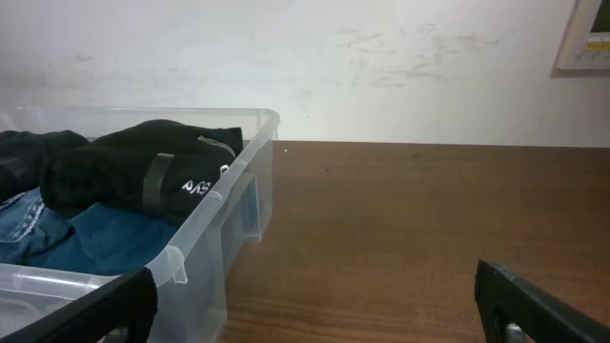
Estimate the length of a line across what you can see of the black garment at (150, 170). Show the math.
True span ≈ 13.0 cm
Edge pixels: (48, 163), (219, 175)
Span in the image = sqrt((219 - 48)^2 + (175 - 163)^2) = 171 px
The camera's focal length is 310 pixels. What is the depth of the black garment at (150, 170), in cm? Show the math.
Depth = focal length * true span / span in the image = 310 * 13.0 / 171 = 23.6 cm
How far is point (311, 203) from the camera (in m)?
0.445
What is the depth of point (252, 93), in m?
0.615
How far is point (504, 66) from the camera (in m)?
0.536
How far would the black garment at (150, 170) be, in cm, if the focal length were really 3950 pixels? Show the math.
Depth = focal length * true span / span in the image = 3950 * 13.0 / 171 = 300.3 cm
